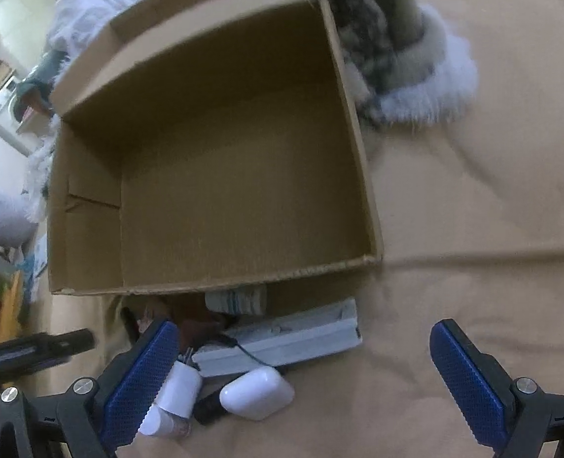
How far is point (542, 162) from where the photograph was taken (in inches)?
7.66

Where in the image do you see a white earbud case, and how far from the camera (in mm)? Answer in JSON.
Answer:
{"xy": [257, 393], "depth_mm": 166}

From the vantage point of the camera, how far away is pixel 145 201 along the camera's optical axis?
31.7 cm

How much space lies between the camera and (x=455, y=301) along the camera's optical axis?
18.5 cm

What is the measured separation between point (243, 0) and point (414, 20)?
186 mm

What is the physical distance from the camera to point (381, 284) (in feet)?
0.70

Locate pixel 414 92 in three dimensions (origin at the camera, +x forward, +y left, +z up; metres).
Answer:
(0.247, -0.123, 0.131)

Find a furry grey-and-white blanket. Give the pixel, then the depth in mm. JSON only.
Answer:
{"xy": [386, 42], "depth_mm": 275}

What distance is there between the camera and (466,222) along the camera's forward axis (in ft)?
0.68

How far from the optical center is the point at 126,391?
0.07 m

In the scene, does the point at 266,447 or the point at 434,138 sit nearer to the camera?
the point at 266,447

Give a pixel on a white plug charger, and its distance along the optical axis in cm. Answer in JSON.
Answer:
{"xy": [180, 390], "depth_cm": 19.9}

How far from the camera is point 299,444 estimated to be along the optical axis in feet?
0.58

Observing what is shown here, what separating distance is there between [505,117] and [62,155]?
1.484 feet

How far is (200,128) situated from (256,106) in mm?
65

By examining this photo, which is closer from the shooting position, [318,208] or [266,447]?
[266,447]

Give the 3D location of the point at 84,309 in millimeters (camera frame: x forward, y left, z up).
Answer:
(315, 252, -98)

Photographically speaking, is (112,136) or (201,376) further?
(112,136)

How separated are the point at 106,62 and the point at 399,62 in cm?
35.9

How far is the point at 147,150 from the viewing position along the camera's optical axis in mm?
326
